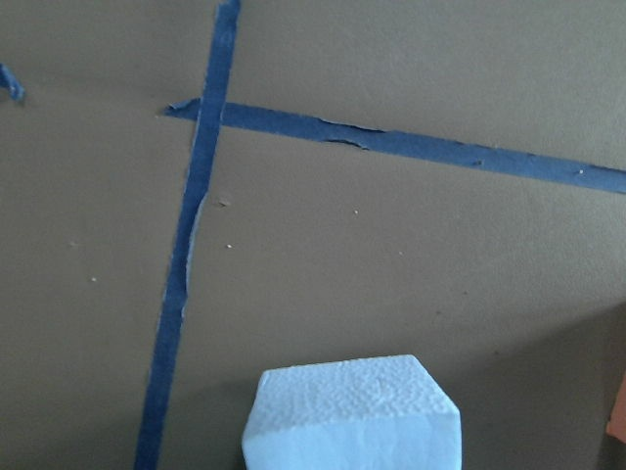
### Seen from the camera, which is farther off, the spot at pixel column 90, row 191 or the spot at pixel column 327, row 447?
The spot at pixel column 90, row 191

